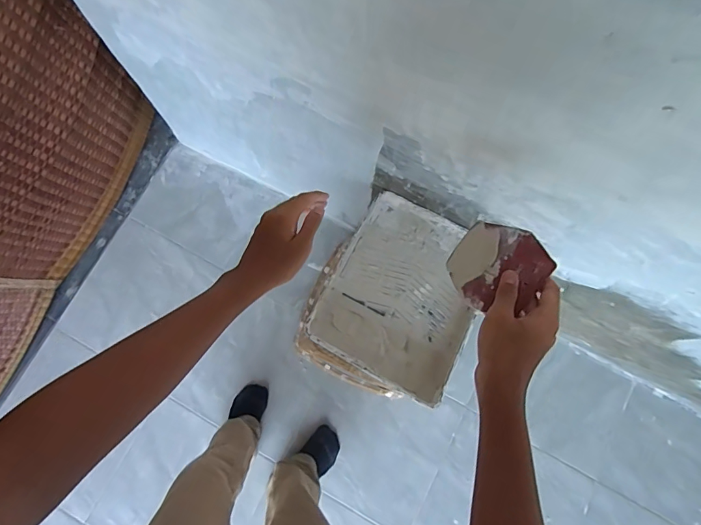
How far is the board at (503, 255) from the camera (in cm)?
47.2
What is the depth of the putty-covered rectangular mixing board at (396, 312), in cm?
85.8
